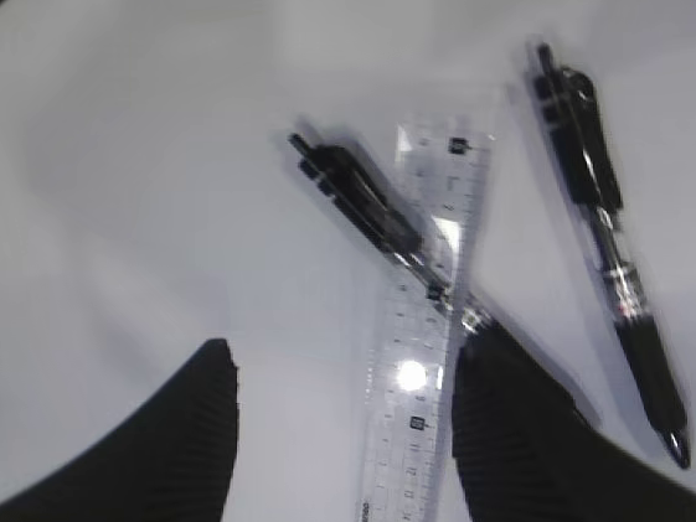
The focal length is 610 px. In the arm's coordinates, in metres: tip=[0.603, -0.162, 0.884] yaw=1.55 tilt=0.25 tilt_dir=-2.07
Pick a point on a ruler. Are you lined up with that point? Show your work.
Ruler: at (439, 175)
Going straight down, the gripper lands at: (394, 225)
Error right in the image ≈ 0.015 m
Error up in the image ≈ 0.018 m
Image right, in the arm's axes = (cos(yaw), sin(yaw)) = (cos(1.55), sin(1.55)) = (0.021, 1.000)
Image up, in the arm's axes = (-sin(yaw), cos(yaw)) = (-1.000, 0.021)
Move = error right × image right + error up × image up = 0.015 × (0.021, 1.000) + 0.018 × (-1.000, 0.021) = (-0.018, 0.015) m
Target = tip + move = (0.603, -0.162) + (-0.018, 0.015) = (0.585, -0.147) m
Distance to move = √((-0.018)² + 0.015²) = 0.023 m
Lined up (within 0.02 m)? 0.023 ≥ 0.02, so no
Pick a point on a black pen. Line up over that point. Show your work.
Black pen: at (563, 89)
Going straight down, the gripper lands at: (394, 225)
Error right in the image ≈ 0.049 m
Error up in the image ≈ 0.044 m
Image right, in the arm's axes = (cos(yaw), sin(yaw)) = (cos(1.55), sin(1.55)) = (0.021, 1.000)
Image up, in the arm's axes = (-sin(yaw), cos(yaw)) = (-1.000, 0.021)
Move = error right × image right + error up × image up = 0.049 × (0.021, 1.000) + 0.044 × (-1.000, 0.021) = (-0.043, 0.050) m
Target = tip + move = (0.603, -0.162) + (-0.043, 0.050) = (0.560, -0.112) m
Distance to move = √((-0.043)² + 0.050²) = 0.066 m
Already lined up (within 0.02 m)? 0.066 ≥ 0.02, so no
